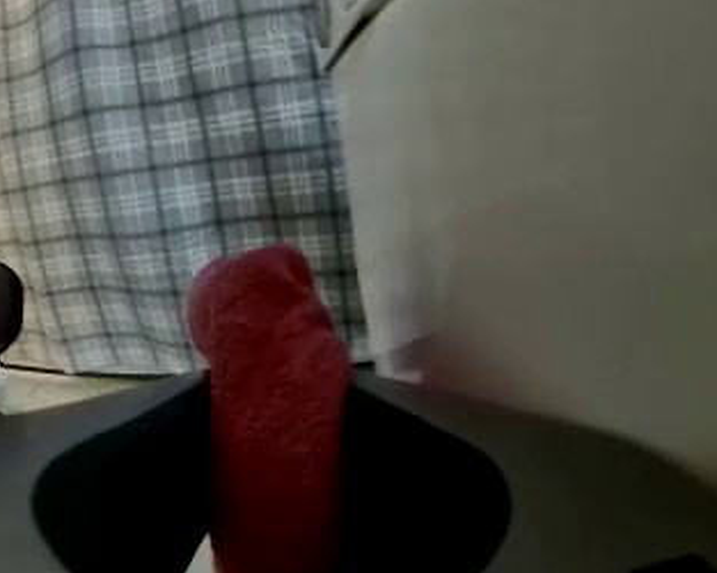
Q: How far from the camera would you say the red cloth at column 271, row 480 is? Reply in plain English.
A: The camera is separated from the red cloth at column 271, row 480 by 0.086 metres.
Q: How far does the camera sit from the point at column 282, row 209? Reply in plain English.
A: The depth at the point at column 282, row 209 is 0.391 metres.
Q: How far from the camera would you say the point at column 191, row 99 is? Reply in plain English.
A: The depth at the point at column 191, row 99 is 0.325 metres.
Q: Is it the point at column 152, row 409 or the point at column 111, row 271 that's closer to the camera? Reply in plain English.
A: Of the point at column 152, row 409 and the point at column 111, row 271, the camera is closer to the point at column 152, row 409.
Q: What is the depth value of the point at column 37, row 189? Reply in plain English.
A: From the viewpoint of this photo, the point at column 37, row 189 is 0.329 metres away.
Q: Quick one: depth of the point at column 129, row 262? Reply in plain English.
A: Along the camera's viewing axis, the point at column 129, row 262 is 0.374 metres out.
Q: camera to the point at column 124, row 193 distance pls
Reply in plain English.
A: The point at column 124, row 193 appears at a camera distance of 0.337 metres.
